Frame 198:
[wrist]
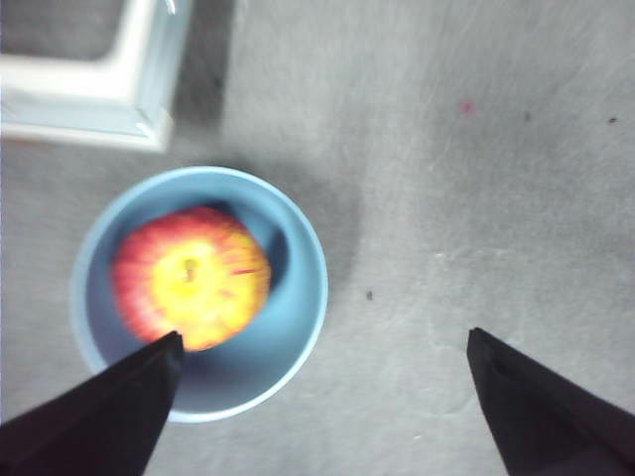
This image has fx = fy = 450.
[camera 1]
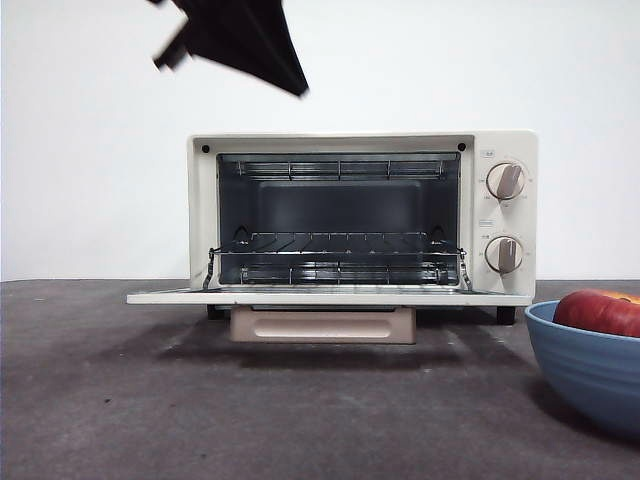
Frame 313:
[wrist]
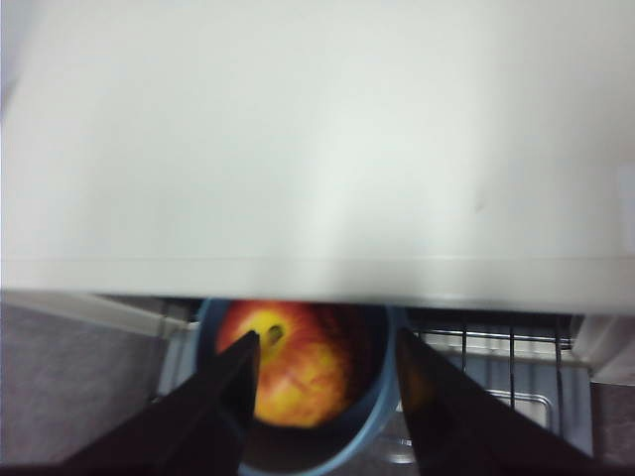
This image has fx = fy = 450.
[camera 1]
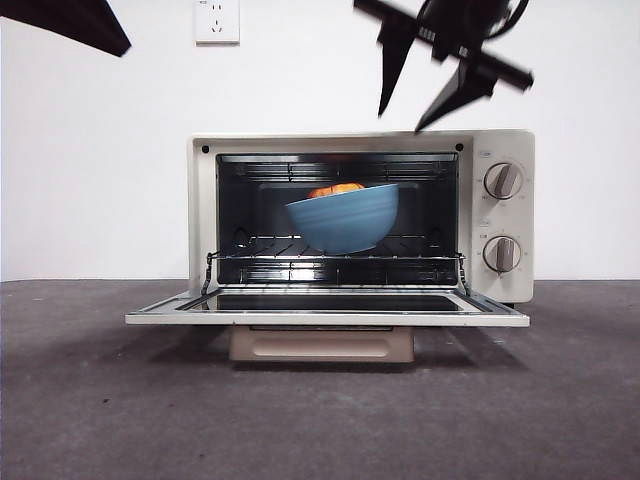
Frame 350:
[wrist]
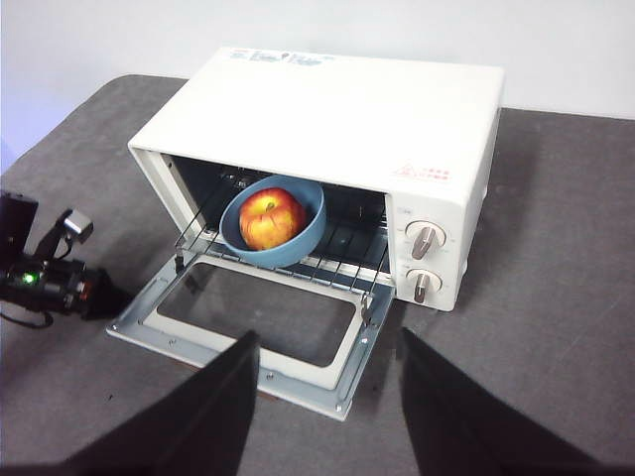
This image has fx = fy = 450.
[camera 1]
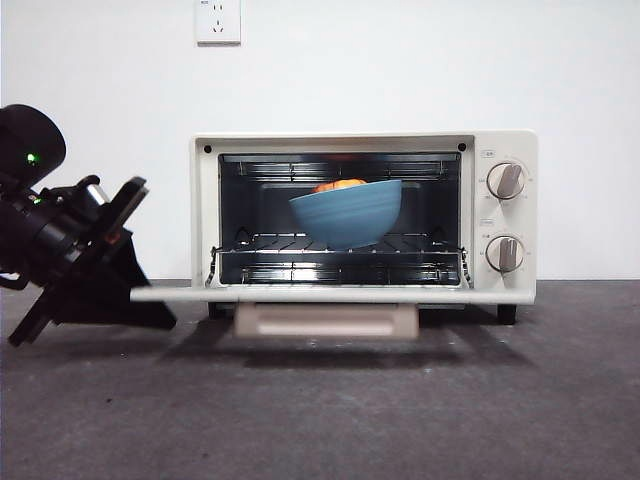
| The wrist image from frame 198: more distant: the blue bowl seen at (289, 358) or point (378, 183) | point (378, 183) |
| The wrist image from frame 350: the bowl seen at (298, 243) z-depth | 442 millimeters |
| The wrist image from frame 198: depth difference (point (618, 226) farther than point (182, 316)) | 69 millimeters |
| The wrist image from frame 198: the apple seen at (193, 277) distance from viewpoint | 209 millimeters |
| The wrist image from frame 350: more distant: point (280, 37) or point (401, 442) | point (280, 37) |
